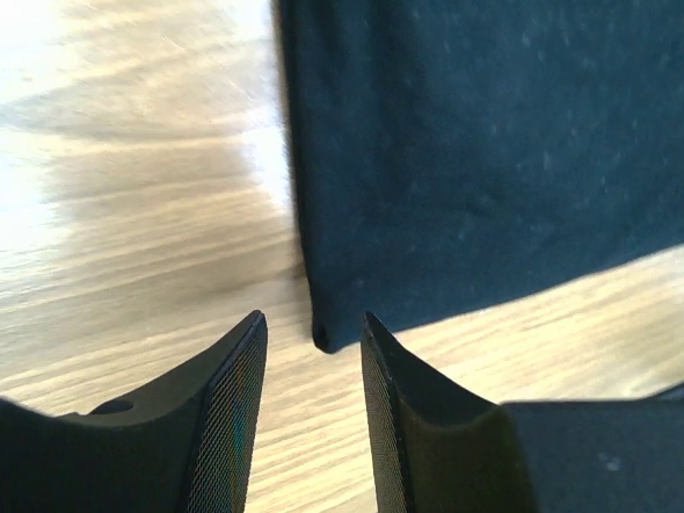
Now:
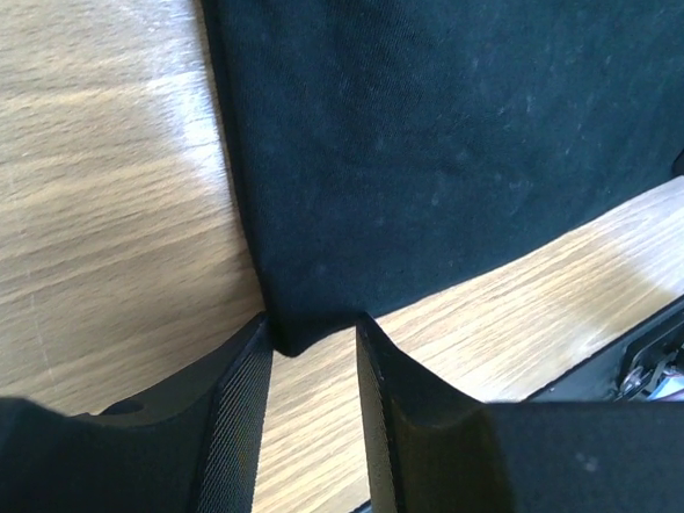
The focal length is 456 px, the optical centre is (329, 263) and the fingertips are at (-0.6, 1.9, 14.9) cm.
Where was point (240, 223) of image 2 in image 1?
[299, 241]
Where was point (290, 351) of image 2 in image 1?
[328, 348]
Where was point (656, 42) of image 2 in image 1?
out of view
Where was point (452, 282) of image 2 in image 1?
[474, 307]
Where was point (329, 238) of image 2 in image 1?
[369, 259]
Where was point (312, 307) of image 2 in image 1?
[350, 314]
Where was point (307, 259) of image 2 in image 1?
[349, 274]
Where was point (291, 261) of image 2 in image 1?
[336, 275]
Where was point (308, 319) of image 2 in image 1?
[346, 324]
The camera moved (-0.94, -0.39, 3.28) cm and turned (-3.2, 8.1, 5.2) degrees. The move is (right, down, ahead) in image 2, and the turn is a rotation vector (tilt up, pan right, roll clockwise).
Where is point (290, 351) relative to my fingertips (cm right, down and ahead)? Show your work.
Match in image 1: (328, 348)
Lens distortion: small
Without the rotation = (328, 348) rotated by (3.2, -8.1, -5.2) degrees = (270, 325)
Disparity in y = 325 - 351 = -26 px
Pixels from centre = 325 - 263 = 62 px
Depth = (focal length * move down - pixels from centre * move ahead) / disparity = (456 * (-0.39) - 62 * 3.28) / (-26) = (-177.84 - 203.36) / (-26) = -381.2 / (-26) = 14.7 cm
Right of the camera = (x - centre x) * depth / focal length = (290 - 329) * 14.7 / 456 = -1.3 cm
Down from the camera = (y - centre y) * depth / focal length = (351 - 263) * 14.7 / 456 = 2.8 cm
Offset = (right, down, depth) - fingertips = (-1.3, 2.8, 14.7) - (-0.6, 1.9, 14.9) = (-0.7, 0.9, -0.2) cm
Is that point where the fingertips would close? yes
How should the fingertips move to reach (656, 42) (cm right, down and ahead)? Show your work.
Match in image 1: out of view, so can't triangulate
Depth by eye ~ 18.4 cm
Right of the camera ~ 13.4 cm
Down from the camera ~ -9.0 cm
Offset = (right, down, depth) - fingertips = (13.4, -9.0, 18.4) - (-0.6, 1.9, 14.9) = (14.0, -10.9, 3.5) cm
Is that point where the fingertips would close? no
